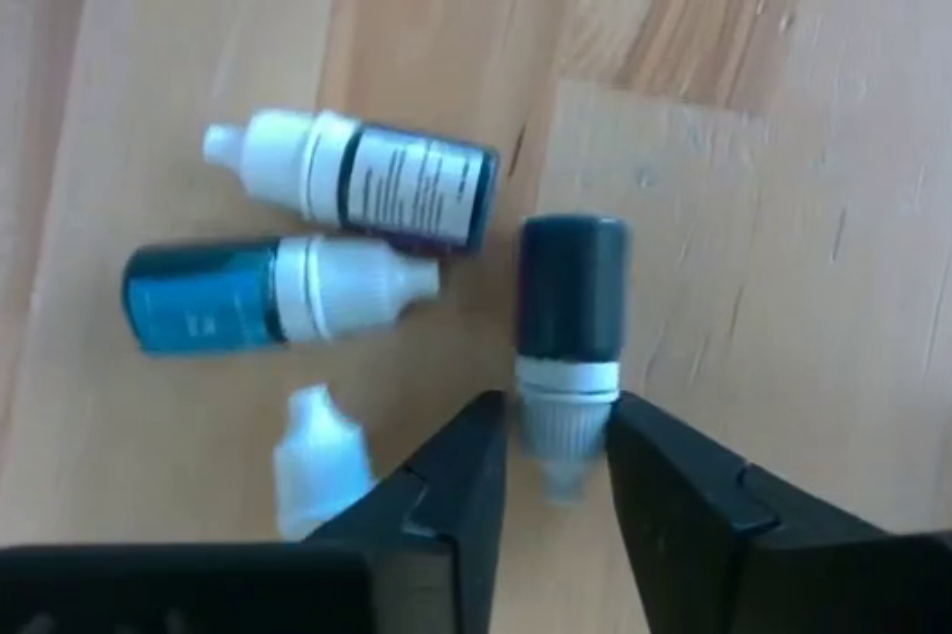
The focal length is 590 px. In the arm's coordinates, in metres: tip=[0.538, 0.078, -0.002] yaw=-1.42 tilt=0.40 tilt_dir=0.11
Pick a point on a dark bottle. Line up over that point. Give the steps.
Dark bottle: pixel (569, 317)
Spot straight below the gripper: (570, 423)
Error right in the picture ≈ -0.002 m
Error up in the picture ≈ 0.020 m
Picture right, in the arm's axes = (cos(yaw), sin(yaw)) = (cos(-1.42), sin(-1.42)) = (0.150, -0.989)
Picture up, in the arm's axes = (-sin(yaw), cos(yaw)) = (0.989, 0.150)
Move = error right * picture right + error up * picture up = -0.002 * (0.150, -0.989) + 0.020 * (0.989, 0.150) = (0.019, 0.005) m
New position = tip + move = (0.538, 0.078) + (0.019, 0.005) = (0.557, 0.083) m
Length of the move = sqrt(0.019^2 + 0.005^2) = 0.01965 m
Lined up before the move (within 0.02 m)? 0.01965 < 0.02, so yes
